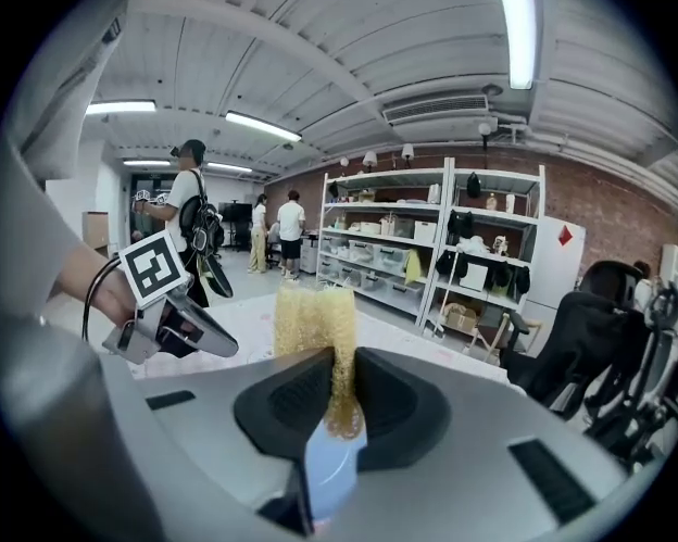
<question>Work out how far the yellow sponge is from the camera's viewpoint. (in m) Round it. Write "n/a" for anything that's not in the picture.</question>
<answer>0.1 m</answer>
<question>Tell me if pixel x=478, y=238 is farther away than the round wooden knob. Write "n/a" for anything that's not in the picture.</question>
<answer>n/a</answer>
<question>Which one's further back, pixel x=369, y=161 or pixel x=245, y=267?</question>
<answer>pixel x=245, y=267</answer>
